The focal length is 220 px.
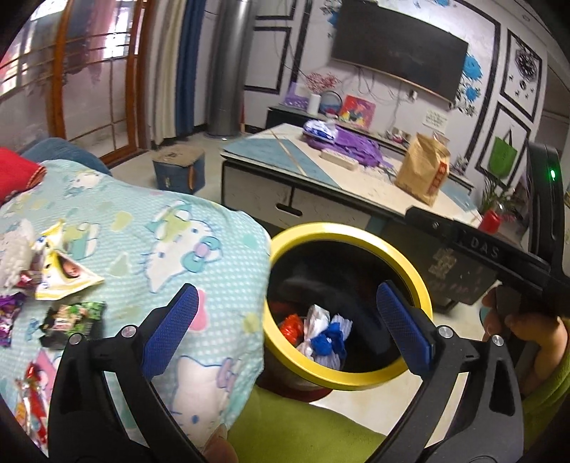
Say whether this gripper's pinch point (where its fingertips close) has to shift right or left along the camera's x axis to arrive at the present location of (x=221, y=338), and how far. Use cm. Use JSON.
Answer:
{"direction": "left", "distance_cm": 4.8}

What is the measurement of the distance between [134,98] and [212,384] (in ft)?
7.34

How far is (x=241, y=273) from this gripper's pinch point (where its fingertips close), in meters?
0.08

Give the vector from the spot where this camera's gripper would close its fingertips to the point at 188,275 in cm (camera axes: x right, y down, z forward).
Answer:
(-8.3, 0.7, 4.4)

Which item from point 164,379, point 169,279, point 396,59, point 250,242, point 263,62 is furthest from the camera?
point 263,62

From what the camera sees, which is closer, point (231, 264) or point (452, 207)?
point (231, 264)

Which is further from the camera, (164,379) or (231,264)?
(231,264)

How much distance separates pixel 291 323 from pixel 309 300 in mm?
66

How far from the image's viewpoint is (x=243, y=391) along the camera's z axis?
0.512 feet

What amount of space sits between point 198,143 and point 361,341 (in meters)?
2.16

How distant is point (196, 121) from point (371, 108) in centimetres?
181.0

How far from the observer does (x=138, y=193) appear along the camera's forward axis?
0.27 m

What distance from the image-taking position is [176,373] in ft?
0.37

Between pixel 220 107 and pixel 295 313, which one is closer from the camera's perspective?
pixel 295 313

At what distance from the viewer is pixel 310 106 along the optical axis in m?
1.75

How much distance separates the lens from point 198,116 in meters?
2.04

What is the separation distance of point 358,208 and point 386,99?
1639 mm

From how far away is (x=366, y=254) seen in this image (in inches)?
14.72

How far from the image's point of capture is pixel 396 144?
1.58 meters

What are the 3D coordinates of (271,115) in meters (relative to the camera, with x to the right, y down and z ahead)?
(-0.114, -0.990, 1.773)

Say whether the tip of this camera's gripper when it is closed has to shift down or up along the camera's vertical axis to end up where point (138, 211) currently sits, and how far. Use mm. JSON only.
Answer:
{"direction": "up", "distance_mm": 55}

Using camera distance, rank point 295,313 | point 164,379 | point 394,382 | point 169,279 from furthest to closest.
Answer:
point 394,382, point 295,313, point 169,279, point 164,379

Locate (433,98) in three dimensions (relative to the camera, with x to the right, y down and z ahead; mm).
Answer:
(1378, -1193, 1424)

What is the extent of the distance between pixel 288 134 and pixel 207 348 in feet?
3.68

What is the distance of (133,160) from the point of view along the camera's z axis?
155.5 cm

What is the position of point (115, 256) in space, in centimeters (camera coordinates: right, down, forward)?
(-17.8, 3.1, 17.9)

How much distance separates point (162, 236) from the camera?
0.21 metres
